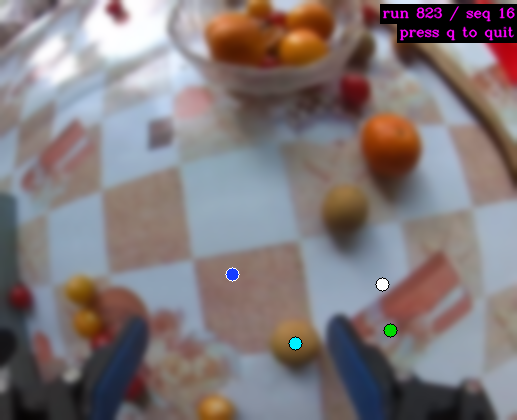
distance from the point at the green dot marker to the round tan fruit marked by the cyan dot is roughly 6.6cm
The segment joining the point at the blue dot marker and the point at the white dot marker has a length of 9.3cm.
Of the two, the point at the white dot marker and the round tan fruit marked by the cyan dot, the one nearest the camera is the round tan fruit marked by the cyan dot.
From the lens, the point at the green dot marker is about 14.2cm away.
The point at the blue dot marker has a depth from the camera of 15.9cm.
